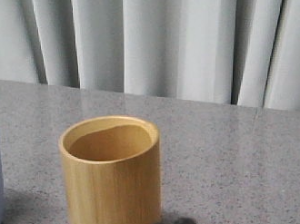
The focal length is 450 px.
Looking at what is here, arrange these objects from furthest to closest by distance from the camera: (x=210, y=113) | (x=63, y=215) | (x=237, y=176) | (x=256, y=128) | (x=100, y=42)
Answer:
(x=100, y=42), (x=210, y=113), (x=256, y=128), (x=237, y=176), (x=63, y=215)

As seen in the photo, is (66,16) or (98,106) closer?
(98,106)

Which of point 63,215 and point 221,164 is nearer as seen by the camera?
point 63,215

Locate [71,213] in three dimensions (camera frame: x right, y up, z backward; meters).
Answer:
(-0.064, -0.083, -0.367)

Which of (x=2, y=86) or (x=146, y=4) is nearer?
(x=146, y=4)

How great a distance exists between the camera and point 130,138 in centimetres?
39.9

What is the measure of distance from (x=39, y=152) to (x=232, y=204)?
0.268 m

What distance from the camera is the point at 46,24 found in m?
0.786

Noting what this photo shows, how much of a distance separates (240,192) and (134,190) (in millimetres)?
204

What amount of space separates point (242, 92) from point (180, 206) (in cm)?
29.9

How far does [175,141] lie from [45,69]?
329 millimetres

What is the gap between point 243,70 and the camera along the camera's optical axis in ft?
2.367

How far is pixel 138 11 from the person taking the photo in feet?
2.365

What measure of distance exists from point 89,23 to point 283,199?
44.9 cm

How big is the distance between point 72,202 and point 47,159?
0.240 meters

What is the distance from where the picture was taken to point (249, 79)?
70.9cm

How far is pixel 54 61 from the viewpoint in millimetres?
816

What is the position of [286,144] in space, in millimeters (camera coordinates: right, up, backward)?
(188, -45, -606)

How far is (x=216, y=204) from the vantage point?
1.598ft

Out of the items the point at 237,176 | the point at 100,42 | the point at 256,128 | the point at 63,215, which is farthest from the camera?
the point at 100,42

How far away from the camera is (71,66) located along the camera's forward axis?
841 mm

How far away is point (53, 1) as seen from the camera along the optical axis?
78.0cm

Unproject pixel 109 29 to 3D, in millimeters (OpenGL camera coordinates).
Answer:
(-70, 143, -786)
